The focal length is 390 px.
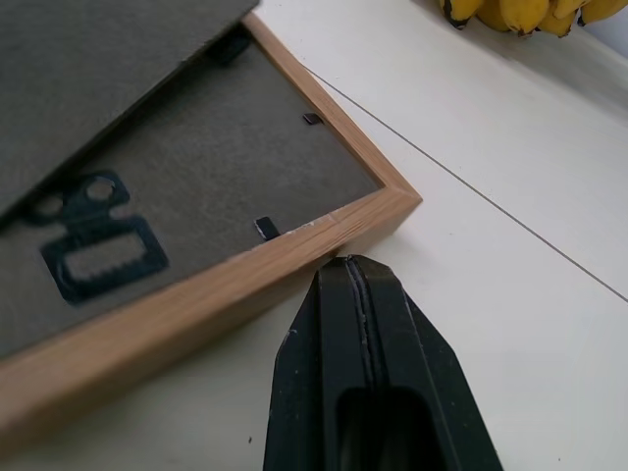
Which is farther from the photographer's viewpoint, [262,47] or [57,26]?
[262,47]

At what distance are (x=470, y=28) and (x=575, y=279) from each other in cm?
22.2

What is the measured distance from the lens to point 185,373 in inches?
3.41

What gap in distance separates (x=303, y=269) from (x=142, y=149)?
53 millimetres

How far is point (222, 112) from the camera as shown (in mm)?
116

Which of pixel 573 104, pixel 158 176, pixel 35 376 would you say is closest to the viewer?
pixel 35 376

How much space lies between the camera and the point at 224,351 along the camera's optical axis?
91 mm

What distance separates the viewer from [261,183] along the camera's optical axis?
10.7cm

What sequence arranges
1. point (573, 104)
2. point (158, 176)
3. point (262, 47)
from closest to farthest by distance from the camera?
point (158, 176) < point (262, 47) < point (573, 104)

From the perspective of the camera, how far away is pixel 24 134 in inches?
3.44

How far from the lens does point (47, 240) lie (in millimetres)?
83

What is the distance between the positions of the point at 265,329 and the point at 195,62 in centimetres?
8.6

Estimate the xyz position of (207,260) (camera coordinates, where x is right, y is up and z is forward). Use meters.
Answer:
(-0.024, -0.006, 0.090)

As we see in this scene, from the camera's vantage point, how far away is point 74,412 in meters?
0.074

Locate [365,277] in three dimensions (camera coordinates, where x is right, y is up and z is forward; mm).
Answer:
(12, -9, 80)

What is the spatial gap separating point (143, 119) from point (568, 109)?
0.984 ft

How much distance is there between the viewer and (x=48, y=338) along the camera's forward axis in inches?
2.85

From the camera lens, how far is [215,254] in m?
0.091

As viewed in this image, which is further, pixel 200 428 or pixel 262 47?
pixel 262 47

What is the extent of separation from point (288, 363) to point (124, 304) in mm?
39

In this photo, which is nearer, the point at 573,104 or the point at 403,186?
the point at 403,186

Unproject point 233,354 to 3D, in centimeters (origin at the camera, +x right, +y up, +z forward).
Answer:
(-1.8, -2.8, 9.2)
